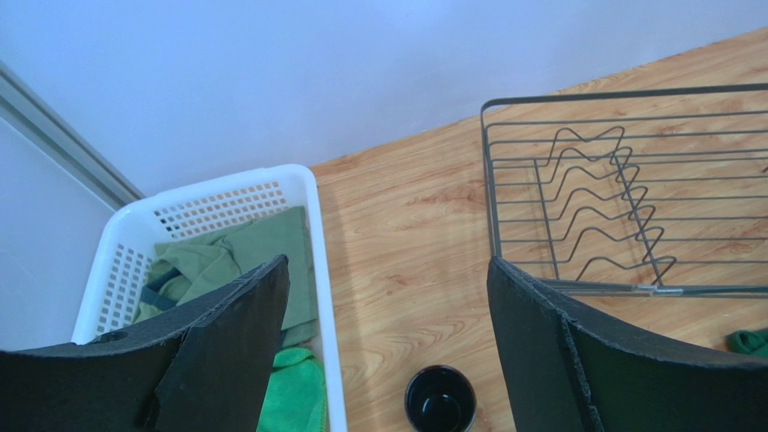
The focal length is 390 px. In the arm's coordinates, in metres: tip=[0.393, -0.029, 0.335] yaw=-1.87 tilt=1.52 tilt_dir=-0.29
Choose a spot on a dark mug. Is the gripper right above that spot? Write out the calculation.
Dark mug: pixel (440, 400)
Spot straight below the gripper: (432, 412)
Gap right in the picture ≈ 0.008 m
Gap up in the picture ≈ 0.011 m
Picture right, in the arm's axes = (cos(yaw), sin(yaw)) = (cos(-1.87), sin(-1.87)) = (-0.295, -0.956)
Picture up, in the arm's axes = (-sin(yaw), cos(yaw)) = (0.956, -0.295)
Move = gap right × picture right + gap up × picture up = 0.008 × (-0.295, -0.956) + 0.011 × (0.956, -0.295) = (0.008, -0.011) m
Goal = tip + move = (0.393, -0.029) + (0.008, -0.011) = (0.401, -0.040) m
Distance to move = √(0.008² + (-0.011)²) = 0.014 m
Lined up (within 0.02 m)? 0.014 < 0.02, so yes
